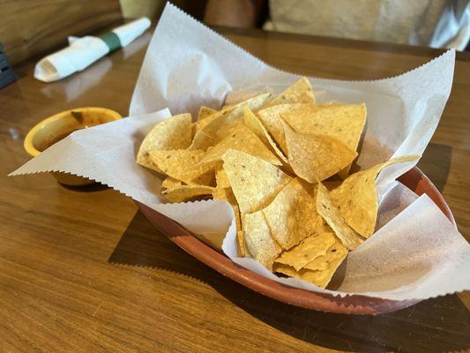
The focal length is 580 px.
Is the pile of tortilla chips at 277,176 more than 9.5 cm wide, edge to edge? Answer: yep
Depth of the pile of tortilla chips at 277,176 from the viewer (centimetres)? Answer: 45.0 cm, roughly.
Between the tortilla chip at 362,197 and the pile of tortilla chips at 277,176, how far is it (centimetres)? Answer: It's about 7.0 cm.
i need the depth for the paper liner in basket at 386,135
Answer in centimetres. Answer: The depth is 47.8 cm.
